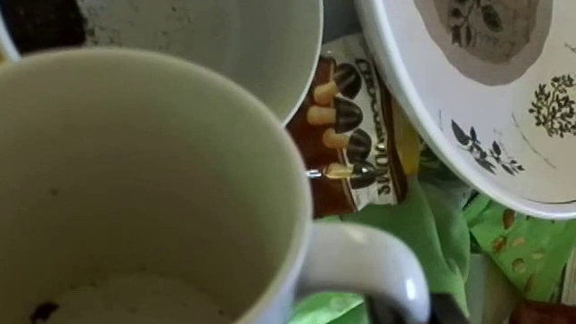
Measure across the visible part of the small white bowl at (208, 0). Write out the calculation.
Physical size ≈ 10.5 cm
Edge pixels: (86, 29), (322, 29)
Size in pixels = 322 - 86 = 236 px
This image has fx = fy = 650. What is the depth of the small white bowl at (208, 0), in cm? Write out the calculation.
Depth = focal length × physical size / size in pixels = 650 × 10.5 / 236 = 28.9 cm
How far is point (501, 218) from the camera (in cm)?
45.2
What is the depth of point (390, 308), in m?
0.151
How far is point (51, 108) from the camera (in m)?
0.147
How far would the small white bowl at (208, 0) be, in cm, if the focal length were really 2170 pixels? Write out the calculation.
Depth = focal length × physical size / size in pixels = 2170 × 10.5 / 236 = 96.5 cm
